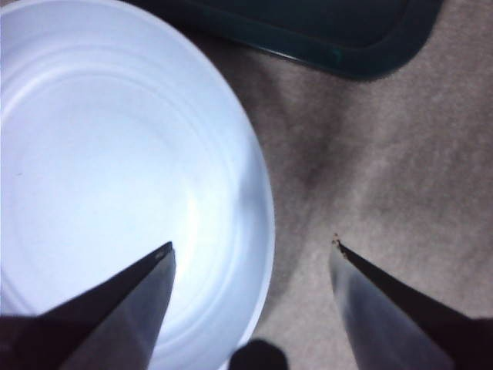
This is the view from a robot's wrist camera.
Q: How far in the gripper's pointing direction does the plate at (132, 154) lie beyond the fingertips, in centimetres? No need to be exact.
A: 7 cm more.
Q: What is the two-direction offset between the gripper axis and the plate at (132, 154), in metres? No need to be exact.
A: Move the gripper 0.06 m to the left and 0.02 m up.
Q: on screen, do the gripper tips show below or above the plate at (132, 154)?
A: In the photo, the gripper tips are below the plate at (132, 154).
